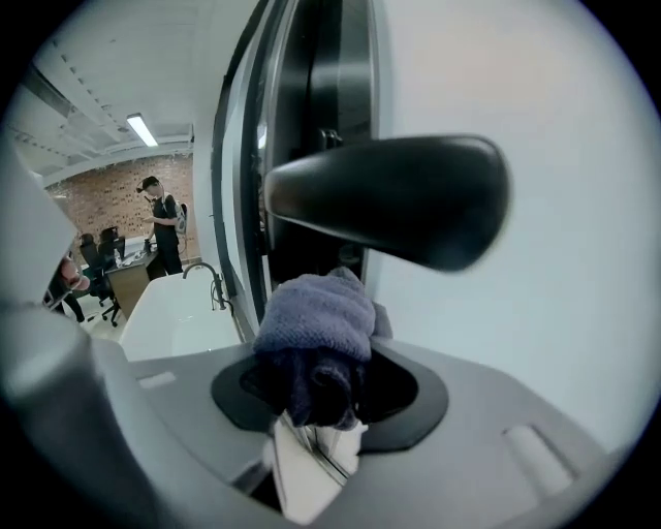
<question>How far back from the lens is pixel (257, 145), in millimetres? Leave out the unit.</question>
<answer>127</answer>
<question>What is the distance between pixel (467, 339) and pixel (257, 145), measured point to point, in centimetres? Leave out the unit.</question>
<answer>23.7</answer>
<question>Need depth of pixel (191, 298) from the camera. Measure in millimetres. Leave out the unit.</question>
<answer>1153</answer>
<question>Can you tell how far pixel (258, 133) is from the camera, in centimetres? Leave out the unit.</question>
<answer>12.2</answer>
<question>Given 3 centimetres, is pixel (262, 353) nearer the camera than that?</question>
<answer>Nope</answer>
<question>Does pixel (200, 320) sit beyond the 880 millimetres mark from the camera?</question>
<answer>Yep</answer>
